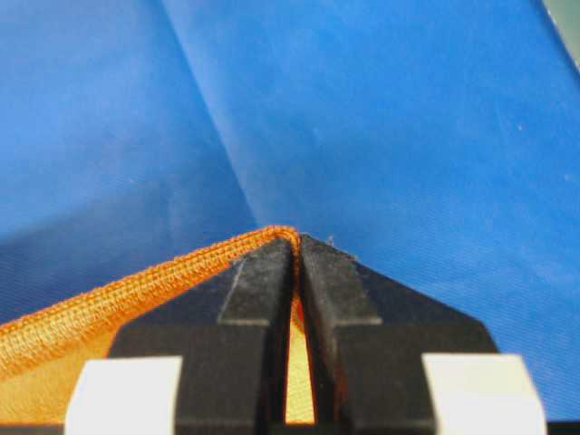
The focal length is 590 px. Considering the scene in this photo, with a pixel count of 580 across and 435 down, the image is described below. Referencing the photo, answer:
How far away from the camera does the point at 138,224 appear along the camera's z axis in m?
0.245

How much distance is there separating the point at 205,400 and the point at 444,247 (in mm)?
194

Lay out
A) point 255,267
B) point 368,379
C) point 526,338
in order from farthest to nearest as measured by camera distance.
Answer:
point 526,338 > point 255,267 > point 368,379

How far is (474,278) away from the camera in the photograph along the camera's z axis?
0.823 ft

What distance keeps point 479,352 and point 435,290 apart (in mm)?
174

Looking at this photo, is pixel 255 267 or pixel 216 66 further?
pixel 216 66

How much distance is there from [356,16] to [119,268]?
160 mm

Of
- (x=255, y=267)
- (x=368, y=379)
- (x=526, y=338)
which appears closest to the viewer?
(x=368, y=379)

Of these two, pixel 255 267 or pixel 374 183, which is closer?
pixel 255 267

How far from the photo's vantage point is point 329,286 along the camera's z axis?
4.21 inches

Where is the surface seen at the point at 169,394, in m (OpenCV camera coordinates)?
(-0.015, 0.022, 0.077)

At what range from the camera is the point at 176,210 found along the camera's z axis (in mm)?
248

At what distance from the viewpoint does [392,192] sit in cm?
25.8

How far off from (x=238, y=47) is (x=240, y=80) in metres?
0.017

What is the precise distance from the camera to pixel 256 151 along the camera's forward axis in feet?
0.846

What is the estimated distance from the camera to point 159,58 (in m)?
0.265

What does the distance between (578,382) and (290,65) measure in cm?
18.4

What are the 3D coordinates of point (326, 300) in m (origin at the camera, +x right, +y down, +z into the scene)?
(0.007, 0.013, 0.101)

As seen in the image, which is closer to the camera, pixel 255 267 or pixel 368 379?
pixel 368 379

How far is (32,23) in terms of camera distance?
26.4 centimetres

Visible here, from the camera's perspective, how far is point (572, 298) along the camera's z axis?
0.252 m

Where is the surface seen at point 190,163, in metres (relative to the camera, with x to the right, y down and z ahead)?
(-0.041, -0.027, 0.254)

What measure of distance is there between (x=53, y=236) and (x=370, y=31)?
0.170 metres
